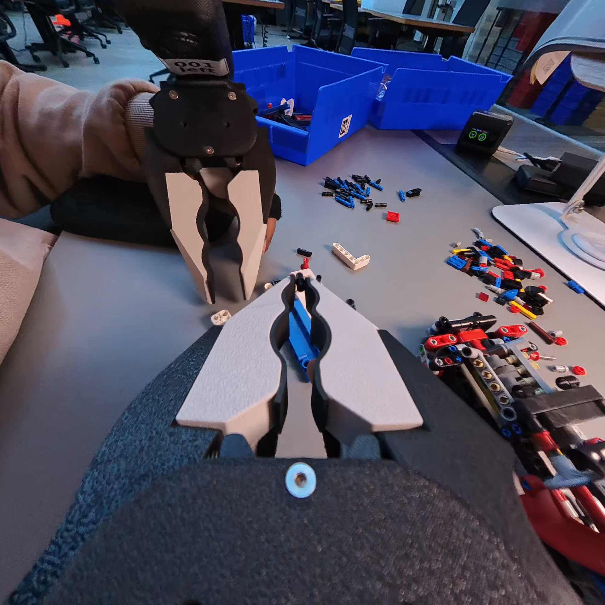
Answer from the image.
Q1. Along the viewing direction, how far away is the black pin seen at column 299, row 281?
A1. Looking through the camera, the black pin seen at column 299, row 281 is about 13.5 centimeters away.

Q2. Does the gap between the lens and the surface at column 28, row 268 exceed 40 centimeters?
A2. nope

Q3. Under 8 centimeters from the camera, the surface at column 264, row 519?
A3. yep

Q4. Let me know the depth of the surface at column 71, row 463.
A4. The surface at column 71, row 463 appears at a camera distance of 14.4 centimeters.

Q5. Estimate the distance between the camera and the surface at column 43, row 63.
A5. The estimated depth of the surface at column 43, row 63 from the camera is 293.7 centimeters.

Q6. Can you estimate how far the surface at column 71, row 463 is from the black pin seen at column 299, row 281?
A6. The segment joining the black pin seen at column 299, row 281 and the surface at column 71, row 463 has a length of 16.5 centimeters.

